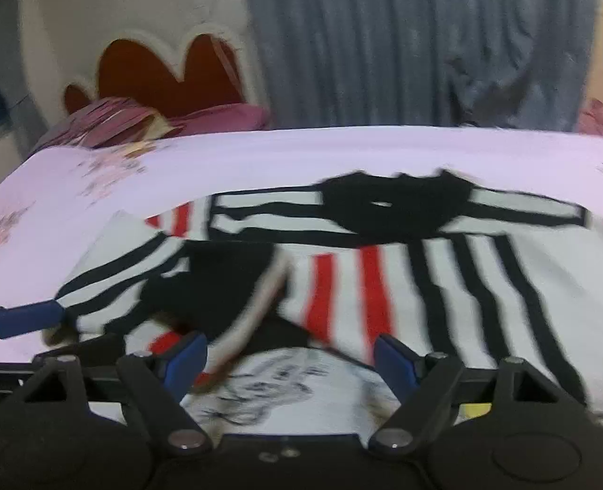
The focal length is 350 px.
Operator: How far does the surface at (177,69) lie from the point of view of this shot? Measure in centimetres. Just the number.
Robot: 155.8
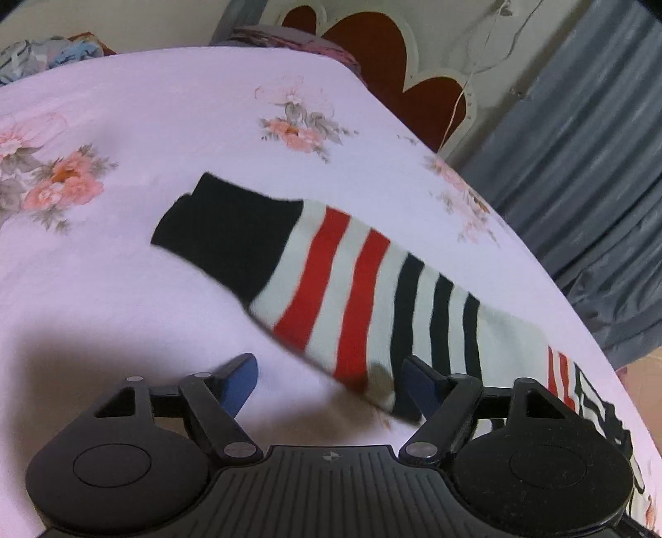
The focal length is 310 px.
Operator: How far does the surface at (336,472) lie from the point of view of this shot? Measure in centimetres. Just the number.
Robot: 5.5
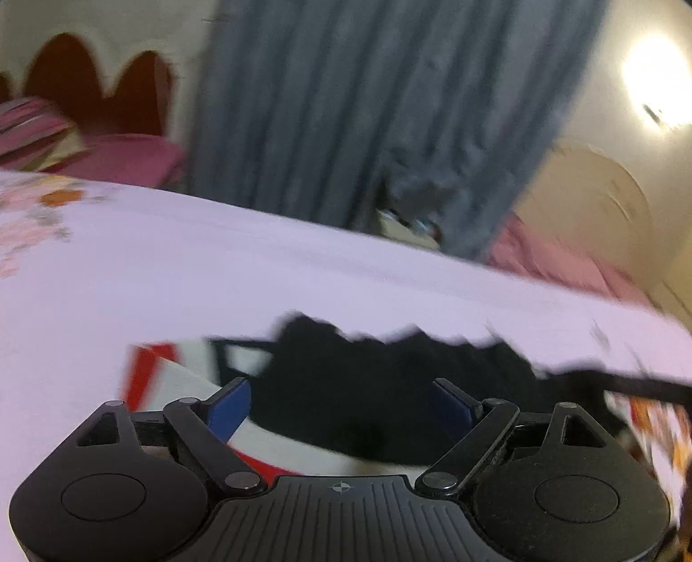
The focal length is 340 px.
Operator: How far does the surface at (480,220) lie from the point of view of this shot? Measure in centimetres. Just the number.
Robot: 133.6
